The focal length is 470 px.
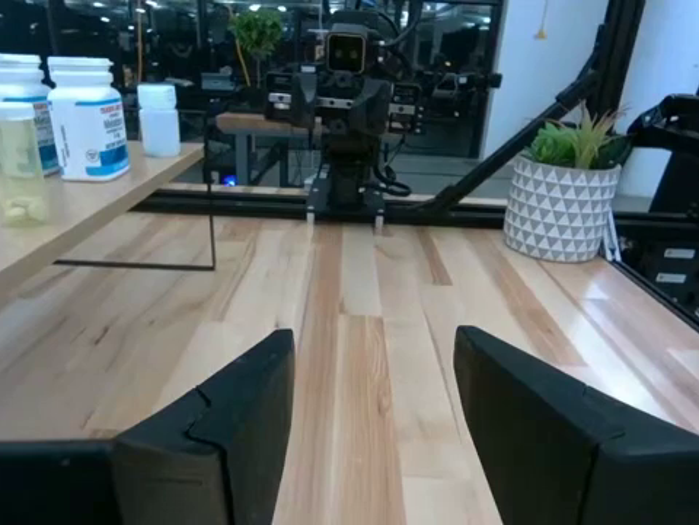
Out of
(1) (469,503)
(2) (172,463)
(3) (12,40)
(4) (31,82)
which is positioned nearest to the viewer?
(2) (172,463)

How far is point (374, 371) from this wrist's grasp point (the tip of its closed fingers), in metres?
0.293

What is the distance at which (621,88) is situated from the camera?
0.673m

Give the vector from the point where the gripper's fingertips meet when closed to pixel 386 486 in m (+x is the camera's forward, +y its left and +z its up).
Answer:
(0.176, -0.017, -0.116)

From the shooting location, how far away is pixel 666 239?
76.8 cm

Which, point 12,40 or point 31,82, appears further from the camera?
point 12,40

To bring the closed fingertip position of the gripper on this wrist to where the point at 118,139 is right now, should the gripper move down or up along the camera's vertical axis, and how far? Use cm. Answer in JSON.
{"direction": "up", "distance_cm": 11.2}

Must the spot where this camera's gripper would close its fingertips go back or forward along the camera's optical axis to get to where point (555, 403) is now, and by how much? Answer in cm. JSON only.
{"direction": "back", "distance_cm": 4.1}

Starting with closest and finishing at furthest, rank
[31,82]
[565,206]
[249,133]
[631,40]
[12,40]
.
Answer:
[31,82]
[565,206]
[631,40]
[249,133]
[12,40]

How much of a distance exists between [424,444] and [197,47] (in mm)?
3830

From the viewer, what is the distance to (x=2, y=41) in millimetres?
3468

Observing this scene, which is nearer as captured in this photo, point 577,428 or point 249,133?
point 577,428

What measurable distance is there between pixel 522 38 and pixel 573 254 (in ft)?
12.820

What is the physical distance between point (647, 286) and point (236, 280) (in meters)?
0.495

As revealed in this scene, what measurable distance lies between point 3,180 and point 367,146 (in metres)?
0.515

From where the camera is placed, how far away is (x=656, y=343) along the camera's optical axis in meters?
0.465

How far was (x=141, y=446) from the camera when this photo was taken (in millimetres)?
39

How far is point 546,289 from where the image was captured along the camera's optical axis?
564 mm

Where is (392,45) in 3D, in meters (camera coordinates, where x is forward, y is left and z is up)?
(0.562, -0.050, 0.256)

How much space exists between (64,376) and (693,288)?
906mm

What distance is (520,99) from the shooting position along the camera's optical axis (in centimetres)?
409.0

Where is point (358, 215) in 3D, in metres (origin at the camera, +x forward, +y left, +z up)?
(0.723, -0.013, 0.072)

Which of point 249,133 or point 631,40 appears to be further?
point 249,133

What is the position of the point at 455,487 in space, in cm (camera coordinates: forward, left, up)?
(28.8, -6.4, -13.7)

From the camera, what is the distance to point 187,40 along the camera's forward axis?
3505mm

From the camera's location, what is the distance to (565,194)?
2.001 feet

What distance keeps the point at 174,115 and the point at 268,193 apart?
1.330ft
